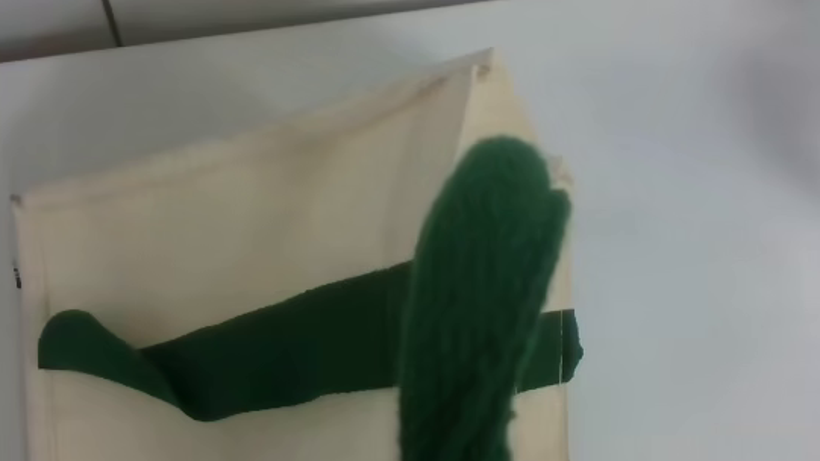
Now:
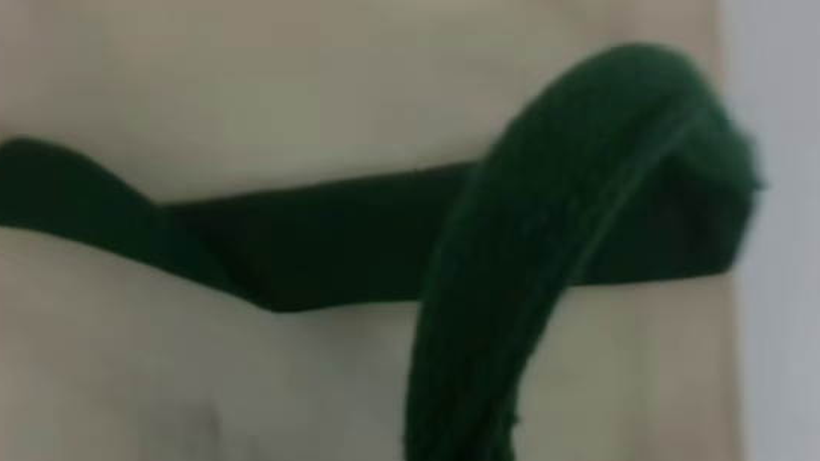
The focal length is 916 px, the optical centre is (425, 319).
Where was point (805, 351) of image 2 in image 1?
[660, 429]
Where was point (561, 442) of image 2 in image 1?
out of view
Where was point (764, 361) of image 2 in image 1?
[631, 437]
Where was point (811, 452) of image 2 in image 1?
out of view
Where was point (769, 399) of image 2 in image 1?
out of view
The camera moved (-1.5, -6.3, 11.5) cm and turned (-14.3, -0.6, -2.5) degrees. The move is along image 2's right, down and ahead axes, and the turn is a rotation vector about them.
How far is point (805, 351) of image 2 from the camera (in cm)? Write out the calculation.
In image 1: (660, 429)
Lens distortion: small
With the camera's turn undone = (660, 429) rotated by (14.3, 0.6, 2.5) degrees = (670, 210)
Disparity in y = 210 − 351 = -141 px
Pixels from centre = 210 − 319 = -109 px
Depth = (focal length × move down − pixels from centre × move ahead) ÷ disparity = (916 × (-6.3) − (-109) × 11.5) ÷ (-141) = (-5770.8 − (-1253.5)) ÷ (-141) = -4517.3 ÷ (-141) = 32.0 cm
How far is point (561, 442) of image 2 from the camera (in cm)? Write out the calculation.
In image 1: out of view, so can't triangulate
Depth by eye ≈ 29.7 cm
